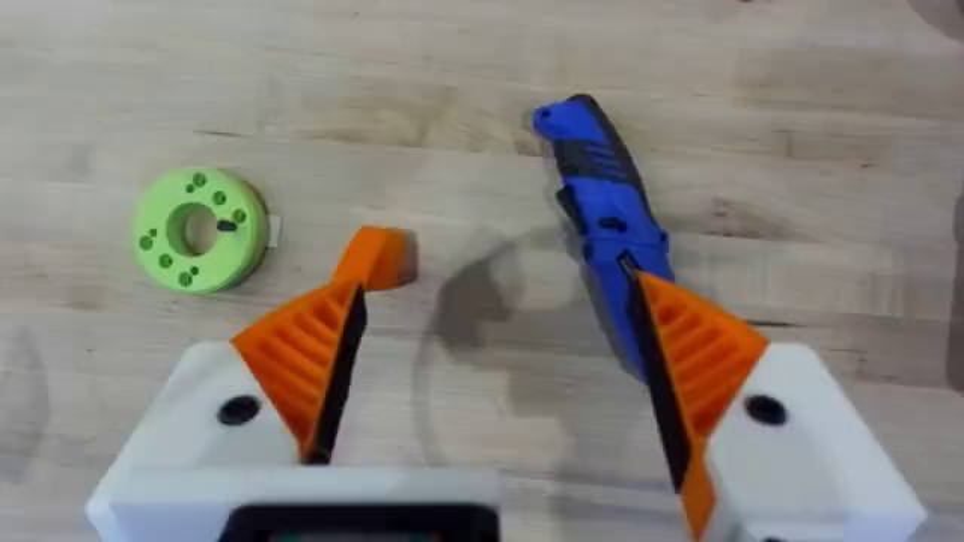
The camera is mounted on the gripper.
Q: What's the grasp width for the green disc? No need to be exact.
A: 9 centimeters
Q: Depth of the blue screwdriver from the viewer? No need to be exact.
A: 35 centimeters
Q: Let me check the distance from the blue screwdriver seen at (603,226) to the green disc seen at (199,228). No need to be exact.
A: 29 centimeters
